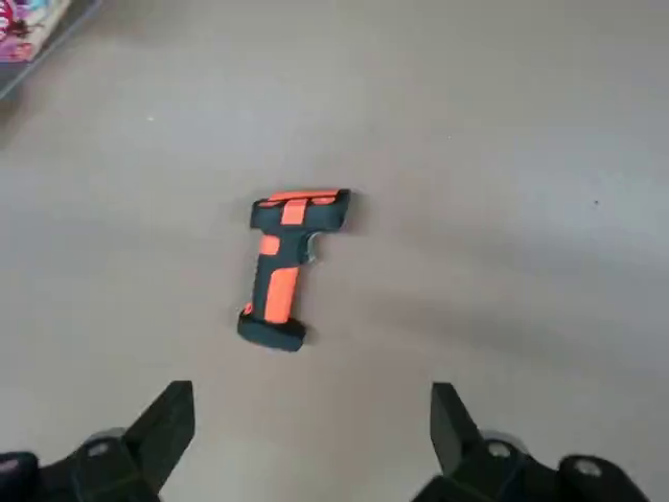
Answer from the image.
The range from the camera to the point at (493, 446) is 3.8 inches.
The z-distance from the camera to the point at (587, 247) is 17.7 inches.
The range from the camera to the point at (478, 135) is 17.3 inches.
